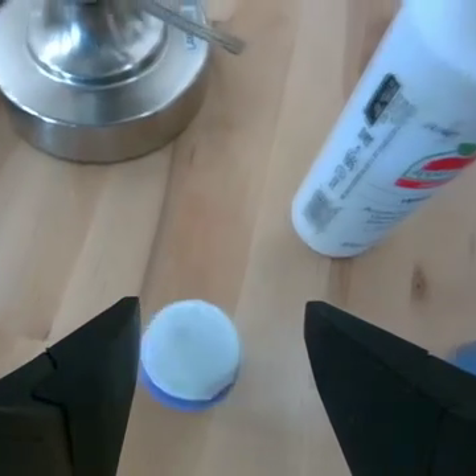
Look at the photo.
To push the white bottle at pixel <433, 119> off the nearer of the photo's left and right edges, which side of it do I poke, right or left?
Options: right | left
left
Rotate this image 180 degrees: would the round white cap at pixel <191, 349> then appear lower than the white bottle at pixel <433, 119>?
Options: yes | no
no
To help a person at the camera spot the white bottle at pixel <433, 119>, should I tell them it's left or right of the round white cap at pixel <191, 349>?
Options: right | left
right
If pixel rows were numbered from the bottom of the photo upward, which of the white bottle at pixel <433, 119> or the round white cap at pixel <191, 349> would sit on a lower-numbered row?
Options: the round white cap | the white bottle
the round white cap
